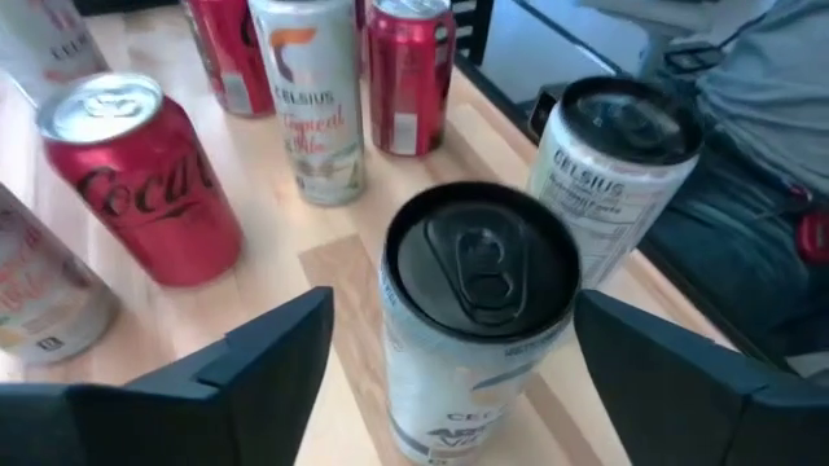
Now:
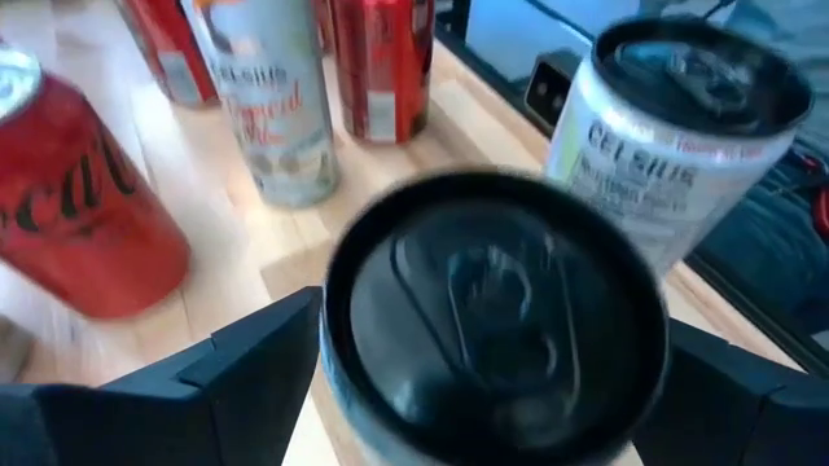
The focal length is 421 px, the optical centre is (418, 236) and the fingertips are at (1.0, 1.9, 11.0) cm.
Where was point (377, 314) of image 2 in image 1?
[413, 263]
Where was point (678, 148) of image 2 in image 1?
[610, 170]
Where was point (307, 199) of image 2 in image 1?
[339, 199]
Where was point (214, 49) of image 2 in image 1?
[279, 78]
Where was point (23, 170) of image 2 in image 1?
[145, 166]
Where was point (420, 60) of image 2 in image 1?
[440, 89]
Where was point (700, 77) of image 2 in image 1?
[632, 120]
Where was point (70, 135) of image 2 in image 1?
[176, 141]
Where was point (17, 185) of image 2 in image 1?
[139, 177]
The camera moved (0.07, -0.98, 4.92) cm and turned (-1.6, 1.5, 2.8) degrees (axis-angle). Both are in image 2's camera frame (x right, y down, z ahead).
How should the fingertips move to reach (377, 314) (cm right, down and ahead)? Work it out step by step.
Same point in image 1: (413, 263)
Lens distortion: small
Corrected for the turn = (413, 263) rotated by (1.6, -1.5, -2.8) degrees = (403, 252)
Shift in y = 252 - 314 = -62 px
Pixels from centre = 252 - 236 = 16 px
Depth = (focal length × move down - pixels from centre × move ahead) / shift = (421 × (-0.98) - 16 × 4.92) / (-62) = (-412.58 - 78.72) / (-62) = -491.3 / (-62) = 7.9 cm
Right of the camera = (x - centre x) × depth / focal length = (377 - 418) × 7.9 / 421 = -0.8 cm
Down from the camera = (y - centre y) × depth / focal length = (314 - 236) × 7.9 / 421 = 1.5 cm
From the fingertips = (right, down, depth) - fingertips = (-0.8, 1.5, 7.9) - (1.0, 1.9, 11.0) = (-1.8, -0.4, -3.1) cm
Between the fingers? maybe
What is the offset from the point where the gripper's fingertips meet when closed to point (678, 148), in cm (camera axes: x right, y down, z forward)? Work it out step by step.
Same point in image 1: (610, 170)
Lens distortion: small
Corrected for the turn = (610, 170) rotated by (1.6, -1.5, -2.8) degrees = (594, 150)
Shift in x = 594 - 678 = -84 px
Pixels from centre = 594 - 418 = 176 px
Depth = (focal length × move right - pixels from centre × move ahead) / shift = (421 × 0.07 - 176 × 4.92) / (-84) = (29.47 - 865.92) / (-84) = -836.45 / (-84) = 10.0 cm
Right of the camera = (x - centre x) × depth / focal length = (678 - 418) × 10.0 / 421 = 6.2 cm
Down from the camera = (y - centre y) × depth / focal length = (148 - 236) × 10.0 / 421 = -2.1 cm
From the fingertips = (right, down, depth) - fingertips = (6.2, -2.1, 10.0) - (1.0, 1.9, 11.0) = (5.2, -4.0, -1.0) cm
Between the fingers? no
